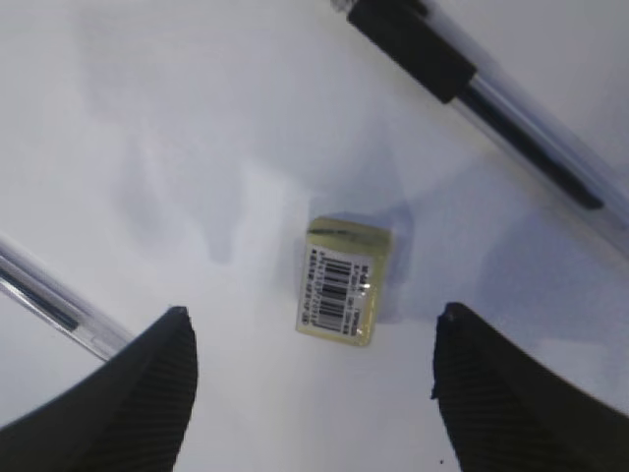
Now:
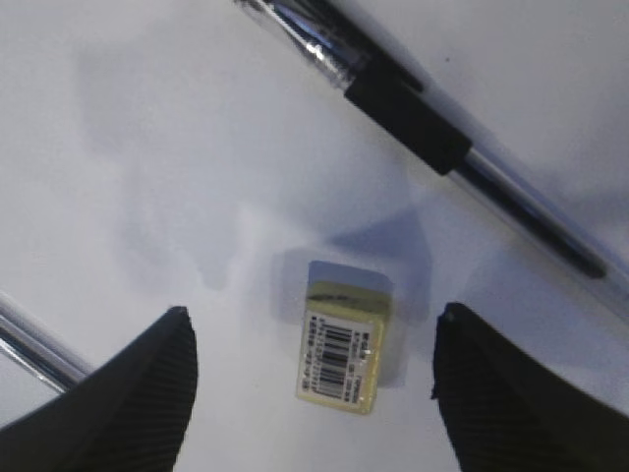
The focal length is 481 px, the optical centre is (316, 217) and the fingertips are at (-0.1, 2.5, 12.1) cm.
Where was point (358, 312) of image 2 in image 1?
[357, 246]
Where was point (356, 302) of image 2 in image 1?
[355, 236]
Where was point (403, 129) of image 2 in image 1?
[407, 54]
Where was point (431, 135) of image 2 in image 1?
[435, 60]
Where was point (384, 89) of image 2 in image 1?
[388, 12]
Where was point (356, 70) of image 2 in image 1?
out of view
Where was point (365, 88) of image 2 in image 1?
[368, 10]
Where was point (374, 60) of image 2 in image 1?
out of view
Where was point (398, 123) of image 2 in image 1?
[402, 47]
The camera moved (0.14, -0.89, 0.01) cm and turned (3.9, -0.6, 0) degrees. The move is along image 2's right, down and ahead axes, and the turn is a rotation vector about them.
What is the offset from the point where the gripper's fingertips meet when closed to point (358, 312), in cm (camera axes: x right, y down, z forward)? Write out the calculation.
Match in image 1: (357, 246)
Lens distortion: small
With the camera's turn undone = (357, 246) rotated by (-3.9, 0.6, 0) degrees = (362, 279)
Parallax in y = 279 - 312 = -33 px
Pixels from centre = 279 - 217 = 62 px
Depth = (focal length * move down - pixels from centre * move ahead) / parallax = (481 * (-0.89) - 62 * 0.01) / (-33) = (-428.09 - 0.62) / (-33) = -428.71 / (-33) = 13.0 cm
Right of the camera = (x - centre x) * depth / focal length = (358 - 316) * 13.0 / 481 = 1.1 cm
Down from the camera = (y - centre y) * depth / focal length = (312 - 217) * 13.0 / 481 = 2.6 cm
From the fingertips = (right, down, depth) - fingertips = (1.1, 2.6, 13.0) - (-0.1, 2.5, 12.1) = (1.2, 0.1, 0.9) cm
Would closing now pinch that exact spot? maybe
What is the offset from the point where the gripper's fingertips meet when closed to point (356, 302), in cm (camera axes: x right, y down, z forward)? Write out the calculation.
Match in image 1: (355, 236)
Lens distortion: small
With the camera's turn undone = (355, 236) rotated by (-3.9, 0.6, 0) degrees = (360, 269)
Parallax in y = 269 - 302 = -33 px
Pixels from centre = 269 - 217 = 52 px
Depth = (focal length * move down - pixels from centre * move ahead) / parallax = (481 * (-0.89) - 52 * 0.01) / (-33) = (-428.09 - 0.52) / (-33) = -428.61 / (-33) = 13.0 cm
Right of the camera = (x - centre x) * depth / focal length = (356 - 316) * 13.0 / 481 = 1.1 cm
Down from the camera = (y - centre y) * depth / focal length = (302 - 217) * 13.0 / 481 = 2.3 cm
From the fingertips = (right, down, depth) - fingertips = (1.1, 2.3, 13.0) - (-0.1, 2.5, 12.1) = (1.2, -0.2, 0.9) cm
Would closing now pinch that exact spot? maybe
